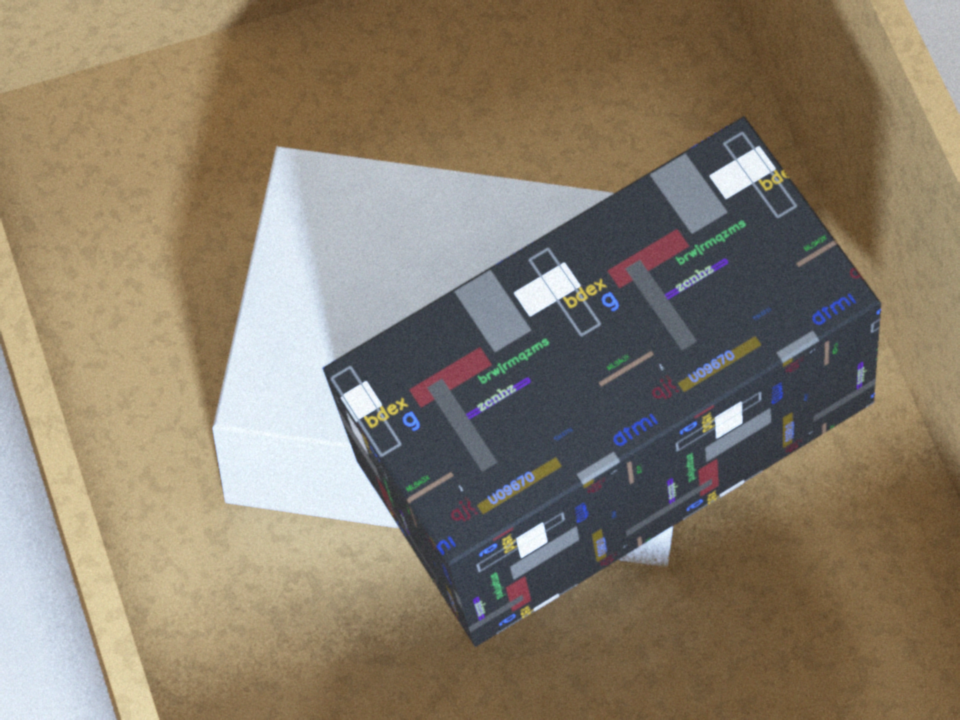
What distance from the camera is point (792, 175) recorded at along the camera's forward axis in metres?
0.98

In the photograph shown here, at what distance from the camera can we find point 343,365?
815 mm

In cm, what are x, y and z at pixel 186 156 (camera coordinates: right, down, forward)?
(-9.1, -6.3, 98.1)

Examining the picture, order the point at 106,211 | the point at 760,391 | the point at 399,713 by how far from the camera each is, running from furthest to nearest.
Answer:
the point at 106,211, the point at 399,713, the point at 760,391

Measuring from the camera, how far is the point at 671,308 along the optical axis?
0.81 metres

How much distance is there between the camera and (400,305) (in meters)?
0.90

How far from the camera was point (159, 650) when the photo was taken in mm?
904

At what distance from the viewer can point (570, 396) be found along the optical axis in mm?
806

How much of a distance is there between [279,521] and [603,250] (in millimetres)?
156

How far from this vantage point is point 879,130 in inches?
35.20

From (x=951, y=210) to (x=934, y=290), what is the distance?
42 mm

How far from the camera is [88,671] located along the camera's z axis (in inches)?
35.59

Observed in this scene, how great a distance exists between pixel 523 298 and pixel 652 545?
116 mm

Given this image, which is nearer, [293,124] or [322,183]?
[322,183]

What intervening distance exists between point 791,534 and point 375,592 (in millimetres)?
122

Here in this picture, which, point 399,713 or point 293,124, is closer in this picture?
point 399,713

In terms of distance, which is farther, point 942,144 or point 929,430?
point 929,430

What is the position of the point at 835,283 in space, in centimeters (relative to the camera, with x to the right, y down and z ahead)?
(9.1, -2.0, 81.1)

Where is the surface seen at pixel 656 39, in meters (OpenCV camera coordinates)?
(0.056, -0.101, 1.001)

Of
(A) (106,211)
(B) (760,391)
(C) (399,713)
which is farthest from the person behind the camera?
(A) (106,211)

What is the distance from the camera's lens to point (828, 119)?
94.0 centimetres

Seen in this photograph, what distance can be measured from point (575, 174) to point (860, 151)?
100mm

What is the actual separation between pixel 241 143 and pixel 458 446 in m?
0.21
